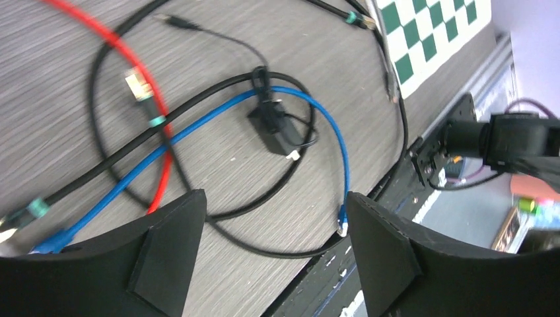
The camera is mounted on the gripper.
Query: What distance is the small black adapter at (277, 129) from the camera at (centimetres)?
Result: 26.3 centimeters
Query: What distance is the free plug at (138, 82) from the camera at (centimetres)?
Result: 20.3 centimeters
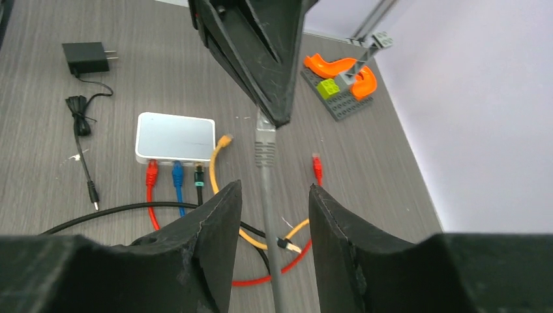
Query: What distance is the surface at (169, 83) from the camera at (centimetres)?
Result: 44.8 centimeters
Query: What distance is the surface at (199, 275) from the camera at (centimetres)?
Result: 7.3 centimeters
